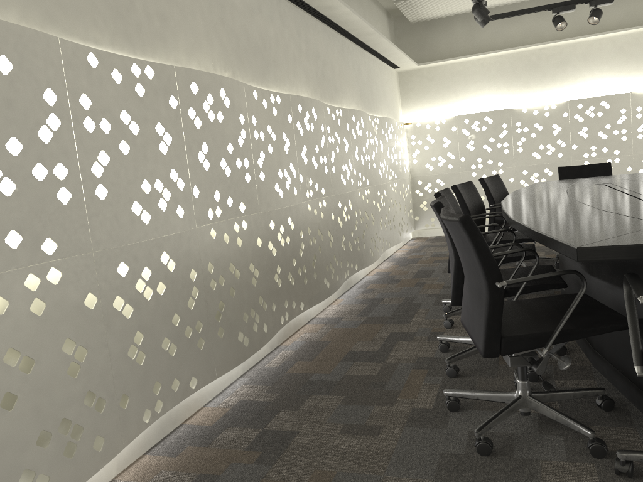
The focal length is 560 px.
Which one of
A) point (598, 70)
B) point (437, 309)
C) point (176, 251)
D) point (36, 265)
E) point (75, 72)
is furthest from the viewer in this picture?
point (598, 70)

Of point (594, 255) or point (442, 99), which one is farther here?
point (442, 99)

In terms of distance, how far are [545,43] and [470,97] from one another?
3.16 ft

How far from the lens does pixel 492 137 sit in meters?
6.35

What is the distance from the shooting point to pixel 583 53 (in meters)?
6.04

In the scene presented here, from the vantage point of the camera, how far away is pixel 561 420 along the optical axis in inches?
69.3

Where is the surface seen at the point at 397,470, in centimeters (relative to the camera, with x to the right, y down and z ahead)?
(23, 70, 171)

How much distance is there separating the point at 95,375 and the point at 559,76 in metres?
5.98

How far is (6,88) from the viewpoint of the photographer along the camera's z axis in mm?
1467

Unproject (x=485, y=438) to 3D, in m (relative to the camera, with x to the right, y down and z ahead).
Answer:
(0.51, 0.62, 1.74)

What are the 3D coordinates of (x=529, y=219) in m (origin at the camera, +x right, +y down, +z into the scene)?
(0.81, -0.08, 2.17)

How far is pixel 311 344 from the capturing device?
121 inches

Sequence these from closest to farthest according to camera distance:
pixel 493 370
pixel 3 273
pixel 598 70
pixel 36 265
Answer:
pixel 3 273 → pixel 36 265 → pixel 493 370 → pixel 598 70

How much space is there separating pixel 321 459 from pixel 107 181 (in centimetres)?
114

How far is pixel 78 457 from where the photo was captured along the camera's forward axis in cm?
162

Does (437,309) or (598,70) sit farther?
(598,70)

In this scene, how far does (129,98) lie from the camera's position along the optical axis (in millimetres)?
1962

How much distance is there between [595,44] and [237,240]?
5.14m

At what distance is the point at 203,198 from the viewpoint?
2373 millimetres

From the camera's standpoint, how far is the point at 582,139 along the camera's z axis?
605 cm

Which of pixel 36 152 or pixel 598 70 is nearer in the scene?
pixel 36 152

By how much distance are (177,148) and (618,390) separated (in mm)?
1923

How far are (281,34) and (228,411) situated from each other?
227cm
